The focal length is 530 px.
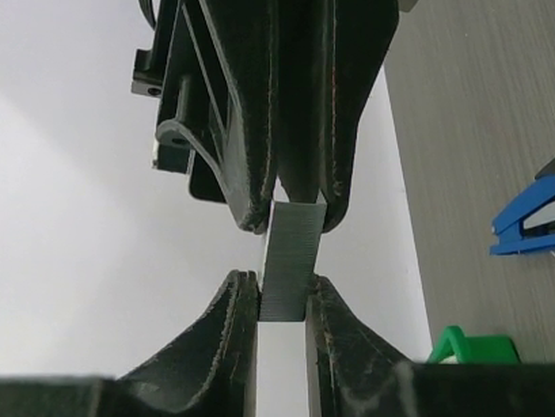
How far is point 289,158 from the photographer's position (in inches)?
5.36

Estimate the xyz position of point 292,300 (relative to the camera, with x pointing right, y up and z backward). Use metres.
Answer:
(0.004, -0.023, -0.132)

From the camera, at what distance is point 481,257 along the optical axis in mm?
548

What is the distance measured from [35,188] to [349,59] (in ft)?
2.352

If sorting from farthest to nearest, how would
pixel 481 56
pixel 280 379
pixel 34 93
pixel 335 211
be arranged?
pixel 34 93 > pixel 280 379 > pixel 481 56 > pixel 335 211

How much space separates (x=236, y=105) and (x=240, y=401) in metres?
0.069

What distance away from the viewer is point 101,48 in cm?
82.2

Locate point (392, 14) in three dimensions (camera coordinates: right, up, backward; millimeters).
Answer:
(32, 54, -148)

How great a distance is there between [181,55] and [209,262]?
57.3 cm

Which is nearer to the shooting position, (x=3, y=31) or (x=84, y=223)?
(x=84, y=223)

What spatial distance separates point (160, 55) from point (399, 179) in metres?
0.637

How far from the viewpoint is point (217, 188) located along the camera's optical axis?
26.5 cm

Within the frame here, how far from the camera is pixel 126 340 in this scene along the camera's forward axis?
2.328ft

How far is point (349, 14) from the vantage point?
0.143 m

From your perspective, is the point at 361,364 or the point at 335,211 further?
the point at 335,211

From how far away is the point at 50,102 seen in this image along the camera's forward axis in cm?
79.3

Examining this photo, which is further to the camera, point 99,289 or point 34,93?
point 34,93

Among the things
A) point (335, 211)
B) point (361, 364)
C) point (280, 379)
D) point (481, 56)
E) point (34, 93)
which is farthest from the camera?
point (34, 93)

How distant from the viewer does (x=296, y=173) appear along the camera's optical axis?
0.426ft

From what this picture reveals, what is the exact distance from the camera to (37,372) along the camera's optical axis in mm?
691

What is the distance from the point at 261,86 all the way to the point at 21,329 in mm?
695

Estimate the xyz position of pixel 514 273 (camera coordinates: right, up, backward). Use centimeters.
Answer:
(21.9, -6.0, -48.2)

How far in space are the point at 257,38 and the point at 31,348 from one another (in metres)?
0.688
